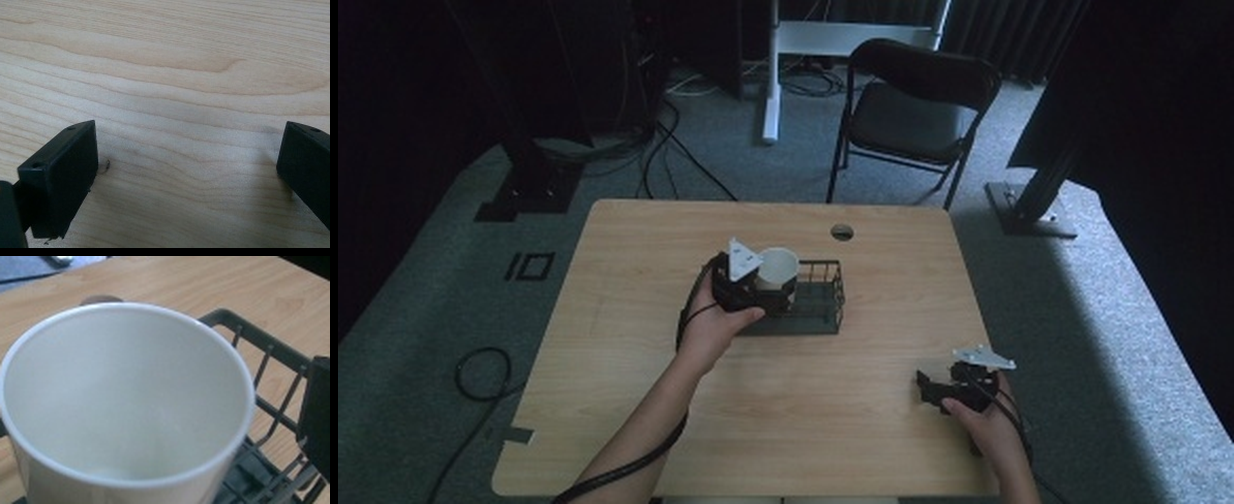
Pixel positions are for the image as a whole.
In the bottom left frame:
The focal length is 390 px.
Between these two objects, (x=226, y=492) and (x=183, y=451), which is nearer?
(x=183, y=451)

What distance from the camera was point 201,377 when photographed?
0.138m

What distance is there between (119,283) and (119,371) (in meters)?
0.291

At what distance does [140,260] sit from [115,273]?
0.140ft

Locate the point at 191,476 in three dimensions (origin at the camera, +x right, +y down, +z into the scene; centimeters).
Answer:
(0.5, 2.2, 9.1)

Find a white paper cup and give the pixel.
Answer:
(126, 417)

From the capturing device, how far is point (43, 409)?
13.7 centimetres

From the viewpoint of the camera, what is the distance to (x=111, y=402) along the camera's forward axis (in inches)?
6.19

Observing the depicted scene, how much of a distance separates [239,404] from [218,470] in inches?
1.07

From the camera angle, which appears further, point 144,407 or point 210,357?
point 144,407

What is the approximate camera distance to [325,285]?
464mm

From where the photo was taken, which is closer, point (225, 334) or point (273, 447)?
point (273, 447)

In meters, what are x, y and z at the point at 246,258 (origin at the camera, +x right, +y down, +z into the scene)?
(0.097, -0.149, 0.491)

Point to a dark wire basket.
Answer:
(257,339)

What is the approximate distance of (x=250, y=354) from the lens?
1.188 ft

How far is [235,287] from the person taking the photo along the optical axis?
44.0cm

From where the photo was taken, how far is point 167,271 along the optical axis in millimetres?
449

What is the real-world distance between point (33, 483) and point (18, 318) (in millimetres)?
296

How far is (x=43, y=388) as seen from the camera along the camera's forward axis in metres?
0.133
